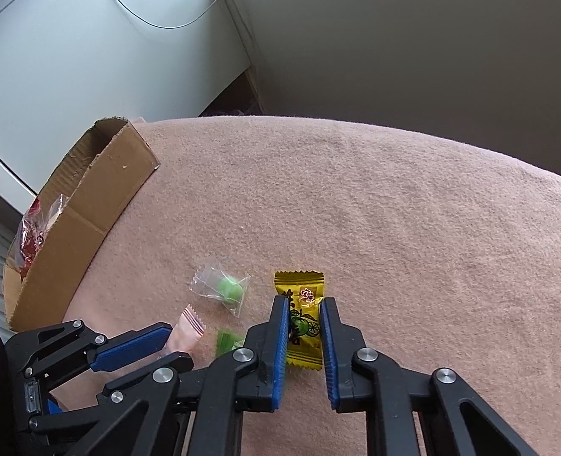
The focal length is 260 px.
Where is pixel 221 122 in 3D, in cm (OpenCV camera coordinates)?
(-6.5, -11.3, 25.9)

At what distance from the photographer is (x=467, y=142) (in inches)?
20.62

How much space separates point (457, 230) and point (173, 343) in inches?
7.23

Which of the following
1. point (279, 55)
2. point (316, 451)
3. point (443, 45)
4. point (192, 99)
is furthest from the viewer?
point (279, 55)

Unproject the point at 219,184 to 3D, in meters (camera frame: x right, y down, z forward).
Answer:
(-0.051, -0.036, 0.209)

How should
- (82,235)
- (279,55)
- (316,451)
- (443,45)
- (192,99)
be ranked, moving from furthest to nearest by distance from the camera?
(279,55), (192,99), (443,45), (82,235), (316,451)

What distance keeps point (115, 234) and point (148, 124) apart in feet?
0.667

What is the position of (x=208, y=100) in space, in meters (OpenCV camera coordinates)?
(-0.186, -0.321, 0.586)

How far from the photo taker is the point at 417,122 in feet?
1.861

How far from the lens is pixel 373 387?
0.062m

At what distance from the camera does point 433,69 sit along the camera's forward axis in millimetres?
424

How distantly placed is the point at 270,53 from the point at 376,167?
0.616m

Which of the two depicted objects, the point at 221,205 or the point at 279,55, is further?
the point at 279,55

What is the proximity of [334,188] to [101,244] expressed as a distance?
0.774 ft

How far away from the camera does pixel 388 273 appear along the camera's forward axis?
0.132 meters

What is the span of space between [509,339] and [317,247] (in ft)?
0.420

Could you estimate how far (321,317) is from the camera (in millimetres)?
104

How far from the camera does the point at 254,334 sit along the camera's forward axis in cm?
9.1

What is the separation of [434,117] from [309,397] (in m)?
0.663

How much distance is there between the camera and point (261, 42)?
0.573 m

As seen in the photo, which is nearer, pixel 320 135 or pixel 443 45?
pixel 320 135

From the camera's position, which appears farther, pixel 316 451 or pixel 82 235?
pixel 82 235

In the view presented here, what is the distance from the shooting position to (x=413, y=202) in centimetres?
14.8
